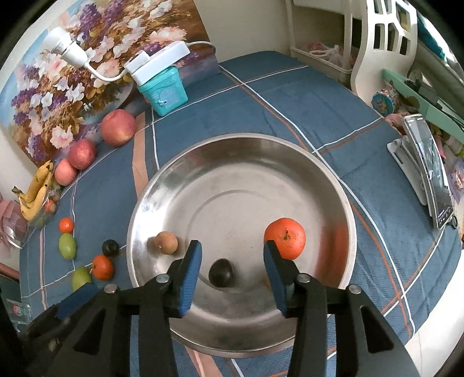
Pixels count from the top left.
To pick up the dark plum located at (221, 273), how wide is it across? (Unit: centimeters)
2.5 cm
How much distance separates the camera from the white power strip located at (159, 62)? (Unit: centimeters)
23.3 cm
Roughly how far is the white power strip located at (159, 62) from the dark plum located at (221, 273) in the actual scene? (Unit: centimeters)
34.8 cm
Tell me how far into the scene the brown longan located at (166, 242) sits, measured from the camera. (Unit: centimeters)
17.9 cm
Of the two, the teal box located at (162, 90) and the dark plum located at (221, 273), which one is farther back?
the teal box
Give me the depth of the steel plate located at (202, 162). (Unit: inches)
8.6 in
